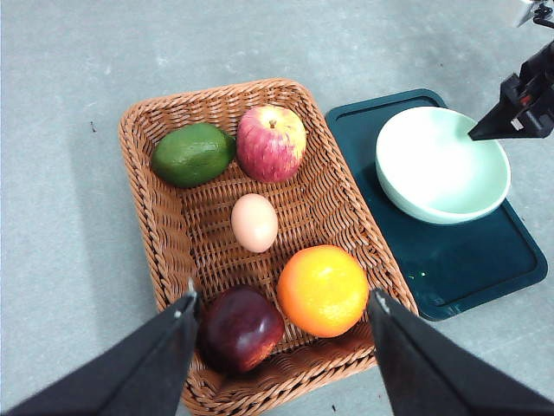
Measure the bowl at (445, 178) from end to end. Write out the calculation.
Real size ≈ 14.3 cm
Edges: (376, 165), (508, 165)
Size in pixels = 508 − 376 = 132 px
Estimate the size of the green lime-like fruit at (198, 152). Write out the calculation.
Real size ≈ 8.4 cm
Edges: (154, 171), (233, 138)
Size in pixels = √((233 − 154)² + (171 − 138)²) = 86 px
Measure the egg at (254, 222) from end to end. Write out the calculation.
Real size ≈ 5.6 cm
Edges: (254, 194), (254, 251)
Size in pixels = 251 − 194 = 57 px
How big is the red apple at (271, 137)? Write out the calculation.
Real size ≈ 7.6 cm
Edges: (271, 105), (271, 181)
Size in pixels = 181 − 105 = 76 px
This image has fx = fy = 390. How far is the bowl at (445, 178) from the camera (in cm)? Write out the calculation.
Distance from the camera = focal length × real size / size in pixels = 390 × 14.3 / 132 = 42.2 cm
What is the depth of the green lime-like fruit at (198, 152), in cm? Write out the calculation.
Distance from the camera = focal length × real size / size in pixels = 390 × 8.4 / 86 = 38.1 cm
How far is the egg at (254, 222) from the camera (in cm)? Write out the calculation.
Distance from the camera = focal length × real size / size in pixels = 390 × 5.6 / 57 = 38.3 cm
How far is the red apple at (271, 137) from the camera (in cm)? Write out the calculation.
Distance from the camera = focal length × real size / size in pixels = 390 × 7.6 / 76 = 39.0 cm
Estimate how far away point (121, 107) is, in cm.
46.5
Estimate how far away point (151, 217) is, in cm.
33.6
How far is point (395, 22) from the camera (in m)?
0.591
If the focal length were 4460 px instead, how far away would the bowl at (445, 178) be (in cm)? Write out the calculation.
Distance from the camera = focal length × real size / size in pixels = 4460 × 14.3 / 132 = 483.2 cm
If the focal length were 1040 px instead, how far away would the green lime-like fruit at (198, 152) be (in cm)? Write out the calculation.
Distance from the camera = focal length × real size / size in pixels = 1040 × 8.4 / 86 = 101.6 cm
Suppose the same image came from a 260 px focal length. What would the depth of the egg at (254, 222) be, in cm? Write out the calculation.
Distance from the camera = focal length × real size / size in pixels = 260 × 5.6 / 57 = 25.5 cm
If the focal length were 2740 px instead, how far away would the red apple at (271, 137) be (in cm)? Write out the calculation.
Distance from the camera = focal length × real size / size in pixels = 2740 × 7.6 / 76 = 274.0 cm
